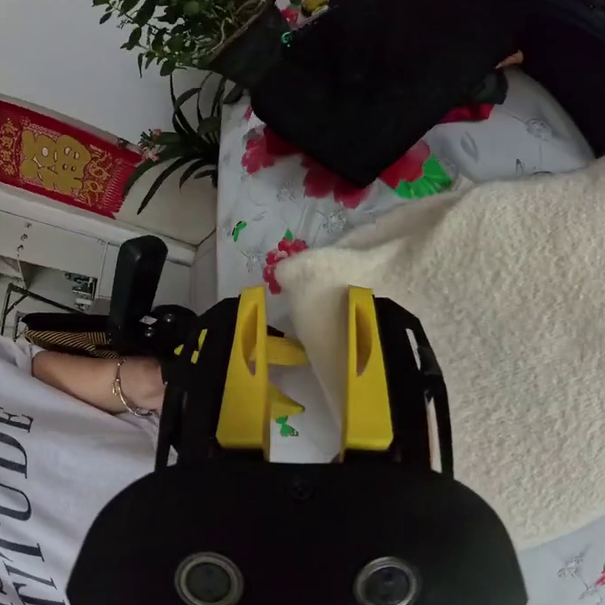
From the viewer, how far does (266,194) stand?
0.356 meters

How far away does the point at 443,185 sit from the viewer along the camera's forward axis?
20.7 cm

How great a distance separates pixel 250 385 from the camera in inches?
2.91

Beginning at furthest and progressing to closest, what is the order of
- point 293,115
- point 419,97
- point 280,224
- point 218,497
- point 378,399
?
point 280,224 > point 293,115 > point 419,97 > point 378,399 > point 218,497

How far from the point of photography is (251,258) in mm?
345

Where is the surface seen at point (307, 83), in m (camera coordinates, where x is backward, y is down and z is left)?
(-0.217, -0.245, -0.010)

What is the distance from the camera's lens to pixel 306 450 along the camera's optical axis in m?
0.218

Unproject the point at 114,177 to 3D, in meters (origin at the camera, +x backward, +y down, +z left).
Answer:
(-1.034, -0.693, 1.040)

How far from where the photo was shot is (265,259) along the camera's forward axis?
0.329 meters

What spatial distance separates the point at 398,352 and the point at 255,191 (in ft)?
1.198

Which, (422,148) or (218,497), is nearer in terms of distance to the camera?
(218,497)

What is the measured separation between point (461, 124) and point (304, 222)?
222 mm

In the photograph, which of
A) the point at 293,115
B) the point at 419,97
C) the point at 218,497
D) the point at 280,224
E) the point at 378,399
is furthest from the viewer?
the point at 280,224

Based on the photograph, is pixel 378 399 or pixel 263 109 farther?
pixel 263 109

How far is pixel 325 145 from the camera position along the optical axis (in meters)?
0.233

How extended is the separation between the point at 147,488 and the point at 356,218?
27.3 cm

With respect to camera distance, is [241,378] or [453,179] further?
[453,179]

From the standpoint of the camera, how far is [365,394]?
0.071 metres

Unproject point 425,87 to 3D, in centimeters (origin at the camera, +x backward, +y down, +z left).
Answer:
(-16.8, -20.3, -12.2)

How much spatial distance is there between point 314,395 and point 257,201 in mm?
293

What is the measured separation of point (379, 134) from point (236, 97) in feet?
1.717

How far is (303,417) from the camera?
229 millimetres
